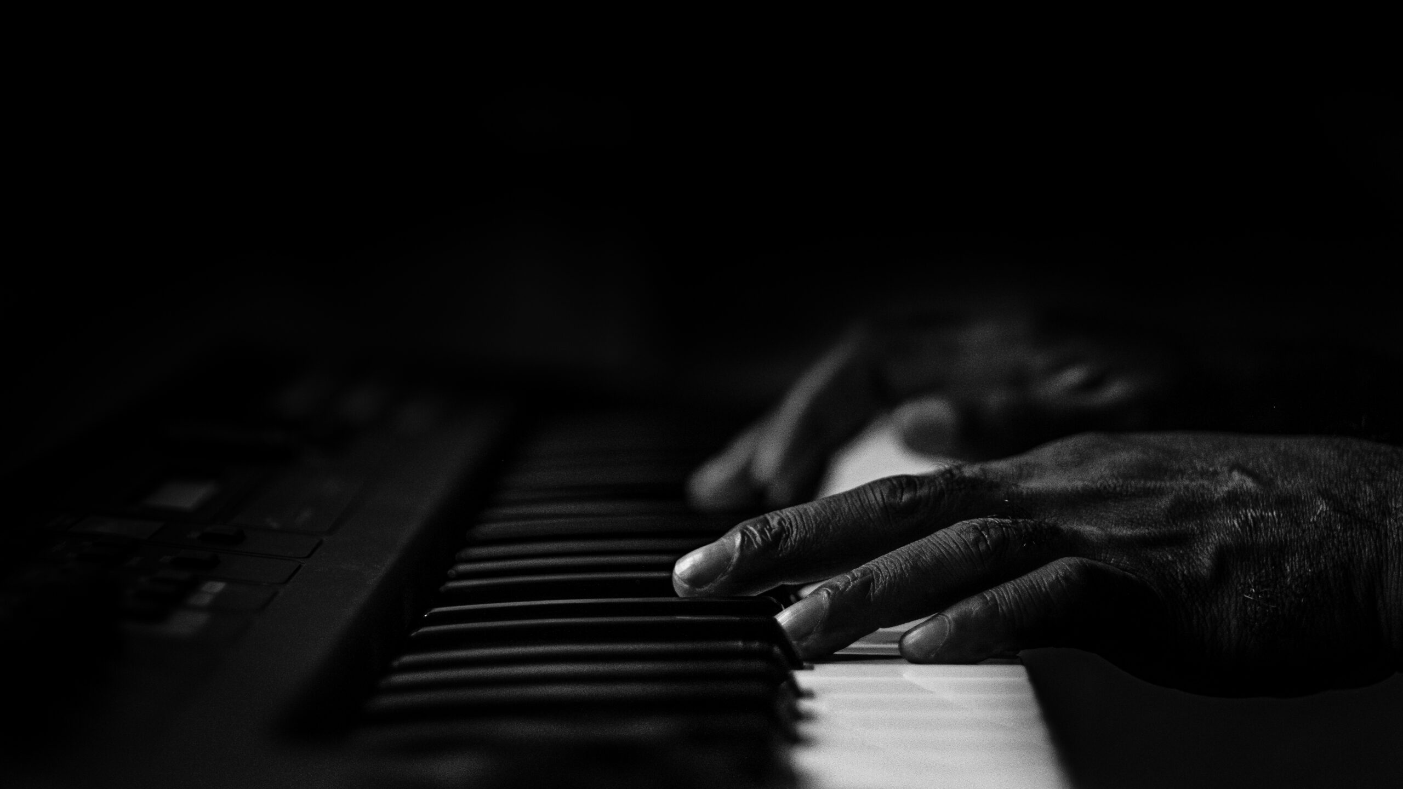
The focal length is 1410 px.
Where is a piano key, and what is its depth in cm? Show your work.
Position in the image: (574, 730)
Edges: (355, 735), (772, 726)
Size in the image = sqrt((772 - 355)^2 + (735 - 726)^2) = 417 px
Physical size: about 9.0 cm
Distance = focal length * physical size / size in the image = 1410 * 9.0 / 417 = 30.4 cm
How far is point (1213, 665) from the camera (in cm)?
35.2
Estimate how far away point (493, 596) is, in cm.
36.1
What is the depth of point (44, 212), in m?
0.415
